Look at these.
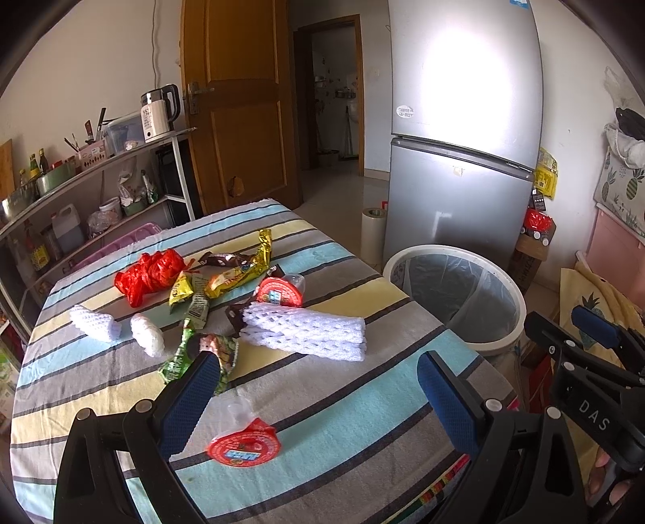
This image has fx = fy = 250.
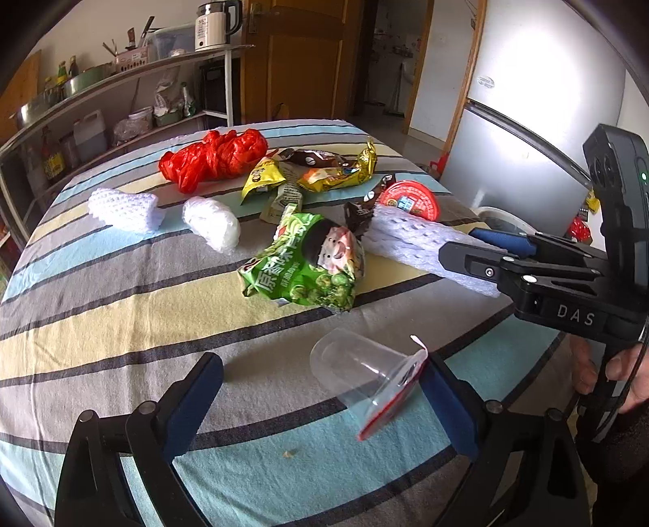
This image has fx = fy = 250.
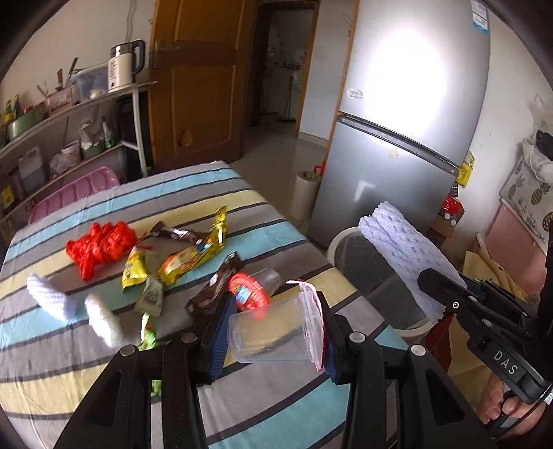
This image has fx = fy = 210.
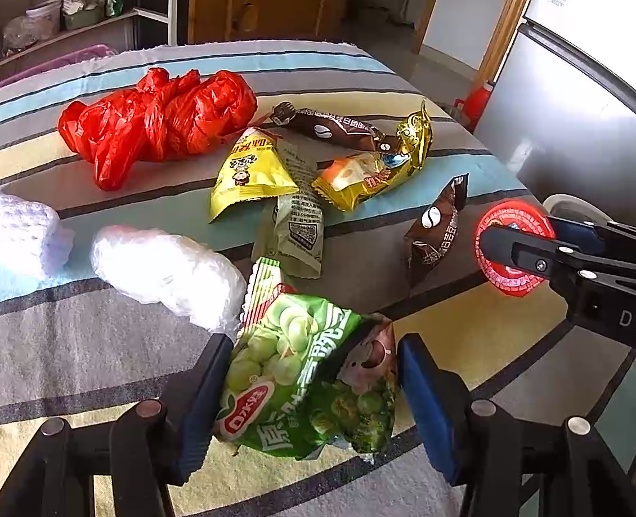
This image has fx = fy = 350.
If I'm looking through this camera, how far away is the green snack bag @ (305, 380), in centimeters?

9.6

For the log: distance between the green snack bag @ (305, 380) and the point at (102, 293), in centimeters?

9.7

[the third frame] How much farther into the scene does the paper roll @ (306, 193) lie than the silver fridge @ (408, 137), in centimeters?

52.7

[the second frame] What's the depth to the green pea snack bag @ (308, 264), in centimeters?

14.0

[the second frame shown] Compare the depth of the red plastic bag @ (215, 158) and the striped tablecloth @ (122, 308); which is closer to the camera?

striped tablecloth

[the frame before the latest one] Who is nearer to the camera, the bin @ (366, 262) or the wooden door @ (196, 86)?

bin

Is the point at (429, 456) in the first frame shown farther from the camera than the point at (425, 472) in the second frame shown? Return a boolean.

true

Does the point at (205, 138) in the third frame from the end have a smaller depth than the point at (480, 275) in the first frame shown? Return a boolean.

true

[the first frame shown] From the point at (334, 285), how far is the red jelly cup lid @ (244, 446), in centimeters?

20.0

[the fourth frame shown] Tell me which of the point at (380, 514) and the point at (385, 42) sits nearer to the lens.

point at (380, 514)

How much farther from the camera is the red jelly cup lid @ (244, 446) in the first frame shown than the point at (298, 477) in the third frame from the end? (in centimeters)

3.5

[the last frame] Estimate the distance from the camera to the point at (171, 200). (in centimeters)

16.9

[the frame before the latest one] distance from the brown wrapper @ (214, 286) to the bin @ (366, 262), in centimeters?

36.9

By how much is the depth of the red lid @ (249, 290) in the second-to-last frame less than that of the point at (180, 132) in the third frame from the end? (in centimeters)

76.1

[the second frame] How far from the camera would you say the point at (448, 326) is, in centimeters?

14.3

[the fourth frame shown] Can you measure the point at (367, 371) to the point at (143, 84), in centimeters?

18.0

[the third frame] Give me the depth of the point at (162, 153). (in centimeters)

106.8

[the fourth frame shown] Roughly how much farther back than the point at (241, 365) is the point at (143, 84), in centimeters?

5.7

